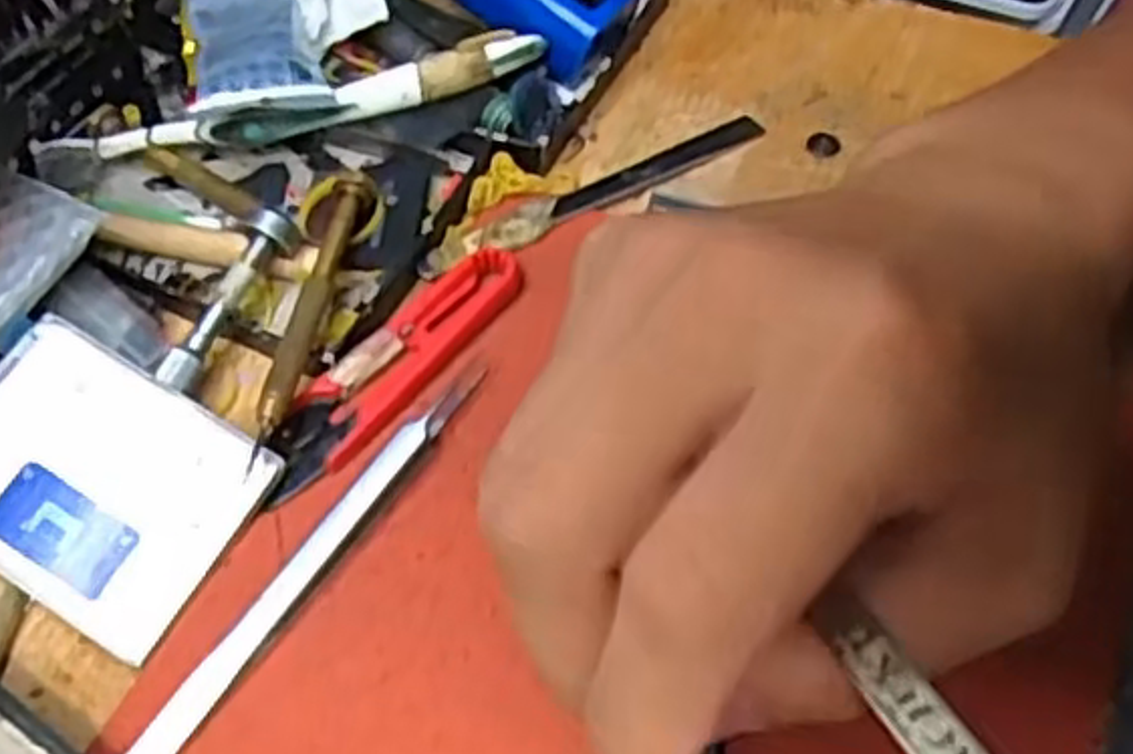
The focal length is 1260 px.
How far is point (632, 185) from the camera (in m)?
0.409
